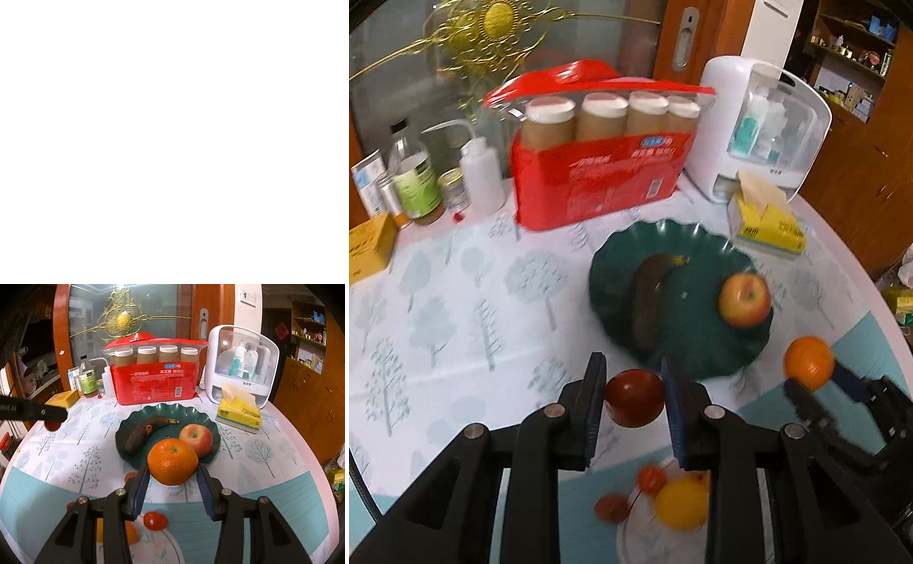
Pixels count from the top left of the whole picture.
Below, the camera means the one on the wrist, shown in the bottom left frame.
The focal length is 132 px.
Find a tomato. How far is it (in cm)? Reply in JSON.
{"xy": [155, 521], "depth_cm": 15.5}
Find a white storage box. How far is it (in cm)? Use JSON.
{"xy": [241, 363], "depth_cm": 38.9}
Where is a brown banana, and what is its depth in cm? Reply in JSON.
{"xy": [147, 432], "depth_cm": 29.5}
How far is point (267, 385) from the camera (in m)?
0.368
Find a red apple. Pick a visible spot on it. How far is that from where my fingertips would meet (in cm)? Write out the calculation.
Where the fingertips would meet: at (174, 468), depth ≈ 12.9 cm
Red apple: at (196, 439), depth ≈ 24.0 cm
Ahead = object depth − fingertip depth = 24.0 − 12.9 = 11.1 cm
Right of the fingertips ≈ 4.2 cm
Down from the fingertips ≈ -2.3 cm
Straight-line distance = √(ahead² + right² + down²) = √(11.1² + 4.2² + (-2.3)²) = 12.1 cm
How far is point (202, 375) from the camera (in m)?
0.570
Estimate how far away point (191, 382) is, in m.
0.427
